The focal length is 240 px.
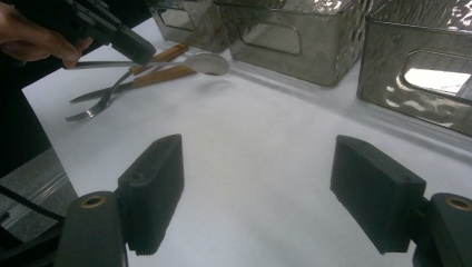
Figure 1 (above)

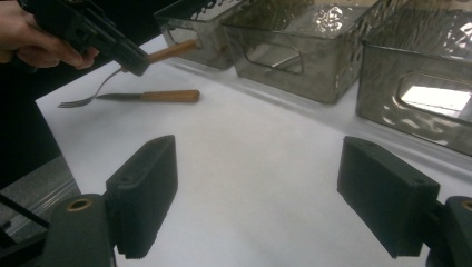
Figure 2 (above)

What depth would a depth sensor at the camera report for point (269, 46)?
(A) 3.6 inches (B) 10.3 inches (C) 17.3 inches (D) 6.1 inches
B
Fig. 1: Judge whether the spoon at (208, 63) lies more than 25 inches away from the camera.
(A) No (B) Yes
A
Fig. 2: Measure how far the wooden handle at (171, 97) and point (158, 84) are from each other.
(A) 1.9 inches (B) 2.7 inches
B
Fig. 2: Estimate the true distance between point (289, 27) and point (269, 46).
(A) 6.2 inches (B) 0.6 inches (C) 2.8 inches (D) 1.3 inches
A
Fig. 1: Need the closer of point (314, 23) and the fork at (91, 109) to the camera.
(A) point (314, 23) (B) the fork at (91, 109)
A
